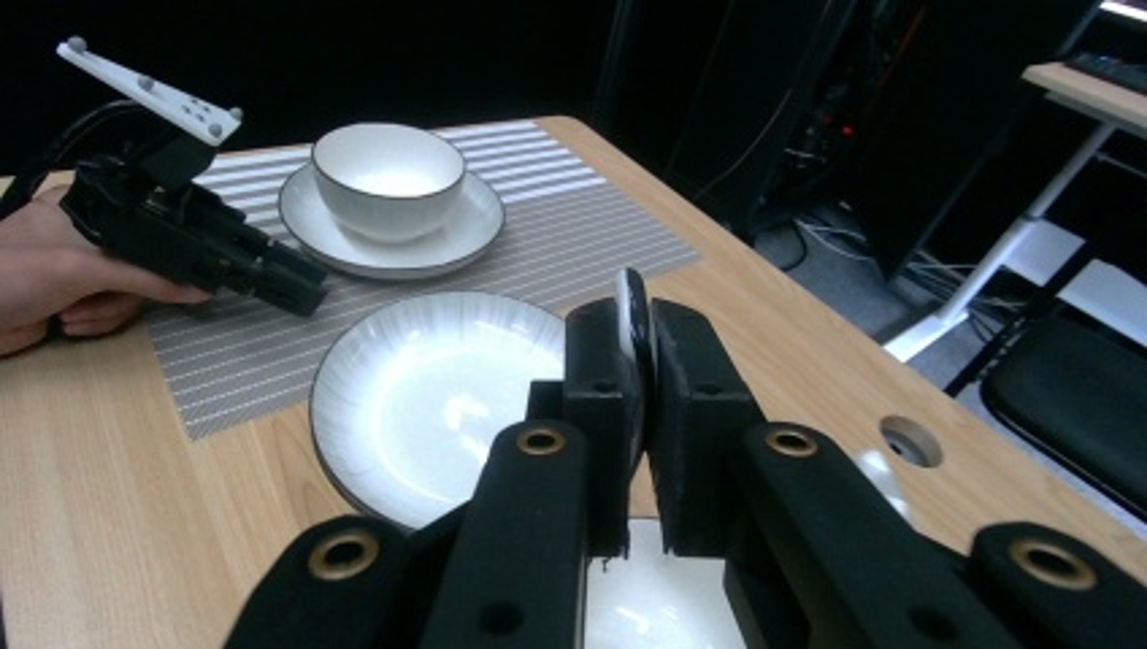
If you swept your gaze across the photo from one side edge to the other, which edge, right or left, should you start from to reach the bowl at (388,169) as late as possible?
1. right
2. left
1
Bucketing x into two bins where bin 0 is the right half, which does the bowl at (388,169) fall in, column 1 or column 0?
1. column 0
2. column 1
2
